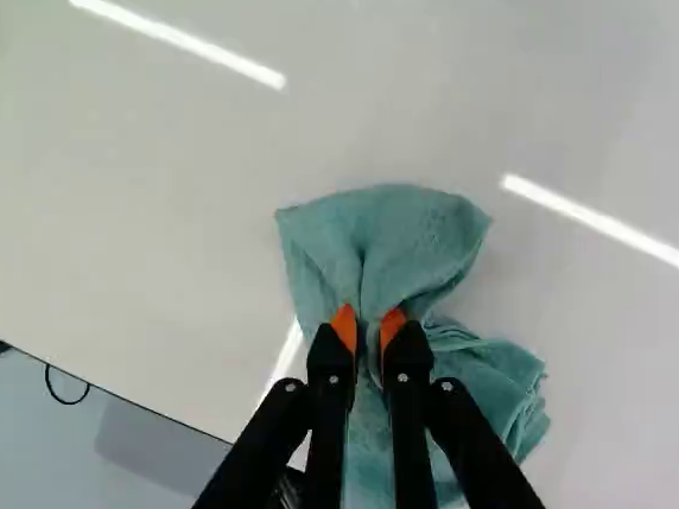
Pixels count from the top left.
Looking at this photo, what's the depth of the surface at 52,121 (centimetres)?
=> 23.4 centimetres.
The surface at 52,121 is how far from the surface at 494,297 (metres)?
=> 0.361 metres.
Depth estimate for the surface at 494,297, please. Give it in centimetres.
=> 19.7 centimetres.
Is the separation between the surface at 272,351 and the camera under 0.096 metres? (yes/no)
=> No.
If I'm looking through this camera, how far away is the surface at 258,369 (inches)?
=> 8.5 inches.
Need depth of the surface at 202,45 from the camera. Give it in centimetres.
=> 22.1 centimetres.
